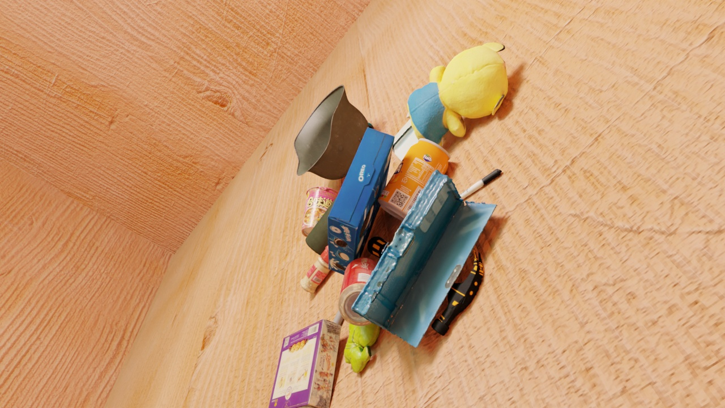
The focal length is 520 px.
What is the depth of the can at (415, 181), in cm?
94.1
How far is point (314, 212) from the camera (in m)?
1.218
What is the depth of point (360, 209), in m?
0.940
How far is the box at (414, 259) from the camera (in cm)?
72.5
